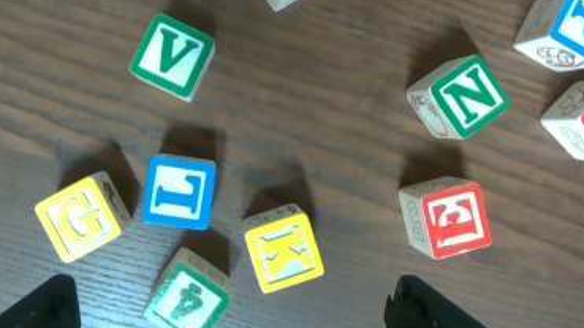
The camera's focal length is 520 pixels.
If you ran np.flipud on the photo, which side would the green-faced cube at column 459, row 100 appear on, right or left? right
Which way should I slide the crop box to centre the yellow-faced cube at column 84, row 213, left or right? left
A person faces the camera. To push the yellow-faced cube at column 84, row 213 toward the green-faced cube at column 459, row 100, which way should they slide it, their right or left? left
